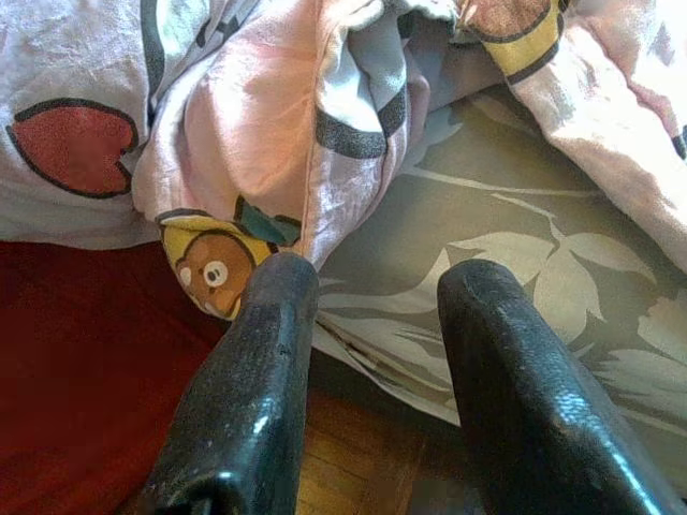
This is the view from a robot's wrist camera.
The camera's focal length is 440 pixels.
- camera proximity the spot at pixel [535, 367] vs the spot at pixel [284, 23]: The spot at pixel [535, 367].
- the spot at pixel [365, 30] compared to the spot at pixel [259, 92], nearer: The spot at pixel [365, 30].
- nearer of the spot at pixel [412, 373] and the spot at pixel [149, 150]: The spot at pixel [149, 150].
- true distance the spot at pixel [259, 92] to the spot at pixel [365, 30]: 3.3 inches.
- distance from camera to the spot at pixel [542, 160]: 7.9 inches.
